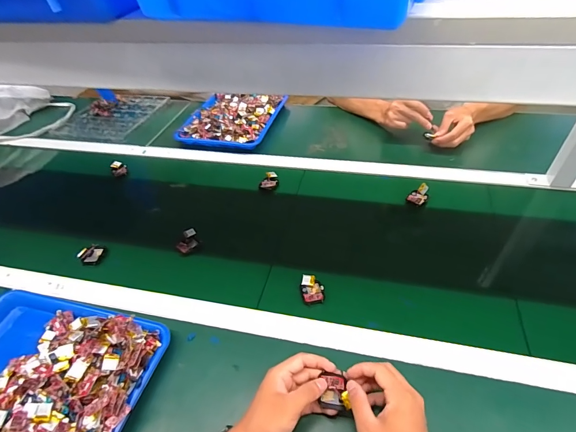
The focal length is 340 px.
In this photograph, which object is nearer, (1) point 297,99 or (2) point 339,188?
(2) point 339,188

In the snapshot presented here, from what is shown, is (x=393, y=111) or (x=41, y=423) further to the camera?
(x=393, y=111)

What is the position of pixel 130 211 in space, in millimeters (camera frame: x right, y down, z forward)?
(-799, -15, 1724)

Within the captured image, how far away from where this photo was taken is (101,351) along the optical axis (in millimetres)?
471

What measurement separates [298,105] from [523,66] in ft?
2.820

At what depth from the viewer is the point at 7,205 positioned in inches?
53.52

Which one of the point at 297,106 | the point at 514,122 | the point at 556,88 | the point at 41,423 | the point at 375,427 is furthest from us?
the point at 297,106

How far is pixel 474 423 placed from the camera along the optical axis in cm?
40.1

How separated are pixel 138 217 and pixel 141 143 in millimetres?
948

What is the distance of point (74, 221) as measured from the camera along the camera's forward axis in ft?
5.330

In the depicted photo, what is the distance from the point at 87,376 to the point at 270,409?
0.862 ft

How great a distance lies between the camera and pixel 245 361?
48.2 cm

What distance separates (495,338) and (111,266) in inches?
26.53

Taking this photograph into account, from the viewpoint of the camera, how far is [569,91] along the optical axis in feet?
0.764

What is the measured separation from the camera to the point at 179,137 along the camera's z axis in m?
0.893

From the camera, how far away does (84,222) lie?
1.652m

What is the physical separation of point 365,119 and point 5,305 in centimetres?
89.0

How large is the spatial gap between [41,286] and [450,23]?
71.2 centimetres

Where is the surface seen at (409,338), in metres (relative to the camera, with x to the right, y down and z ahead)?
(0.204, 0.208, 0.548)

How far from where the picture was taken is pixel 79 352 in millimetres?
459

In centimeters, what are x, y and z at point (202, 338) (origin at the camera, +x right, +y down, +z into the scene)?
(-13.2, 19.1, 50.9)

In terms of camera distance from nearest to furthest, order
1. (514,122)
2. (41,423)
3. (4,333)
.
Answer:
(41,423), (4,333), (514,122)

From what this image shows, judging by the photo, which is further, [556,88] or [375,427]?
[375,427]
